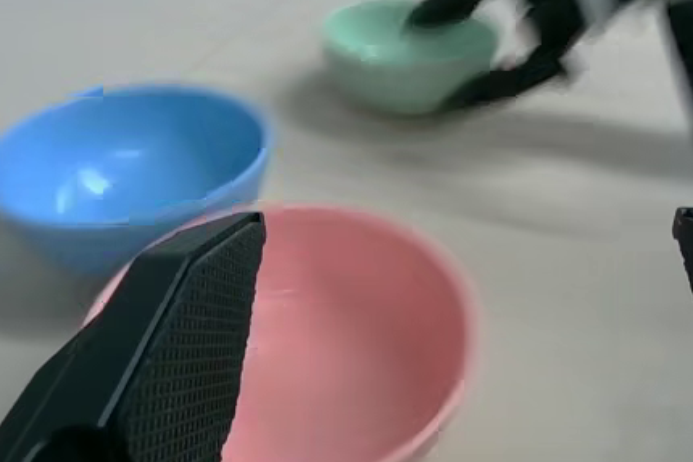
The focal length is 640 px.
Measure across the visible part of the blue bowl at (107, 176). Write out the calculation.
Actual size ≈ 13.1 cm
Edges: (11, 225), (248, 105)
Apparent size = √((248 - 11)² + (225 - 105)²) = 266 px
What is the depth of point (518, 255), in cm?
33.9
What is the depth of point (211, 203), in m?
0.28
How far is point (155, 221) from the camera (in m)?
0.27
